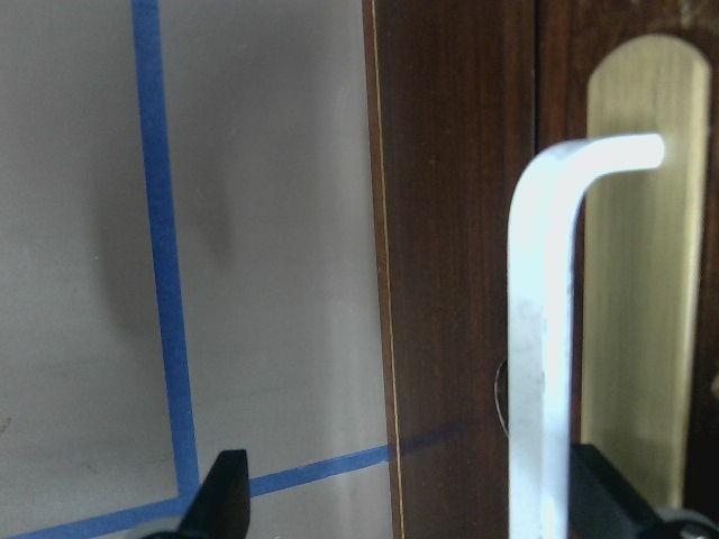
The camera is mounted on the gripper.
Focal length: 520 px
Operator: If you want to line up with the pale handle at pixel (x=539, y=336), is it a left or a right move? Format: JSON
Robot: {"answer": "right"}
Operator: If you want to line up with the drawer at pixel (x=560, y=90), is it a left or a right move? Format: JSON
Robot: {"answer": "right"}
Operator: In the gripper's own coordinates, how far up or down is the pale handle at pixel (x=539, y=336) from its approach axis, in cm? Format: JSON Use signs: + is up.
Robot: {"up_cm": 4.9}
